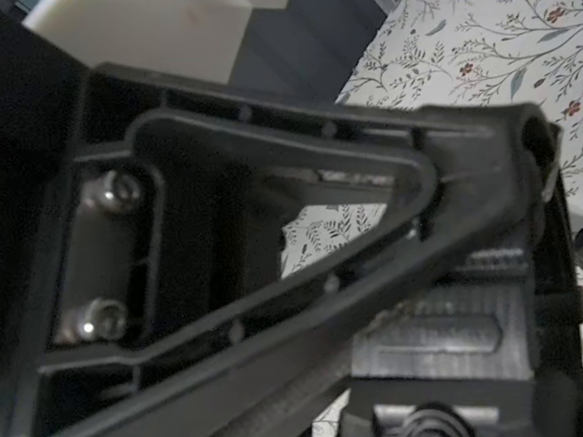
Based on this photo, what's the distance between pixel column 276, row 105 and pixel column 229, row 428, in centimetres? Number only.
5.3

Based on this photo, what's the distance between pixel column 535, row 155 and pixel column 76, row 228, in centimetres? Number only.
7.5

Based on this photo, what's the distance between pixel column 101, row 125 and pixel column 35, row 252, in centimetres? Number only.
2.3

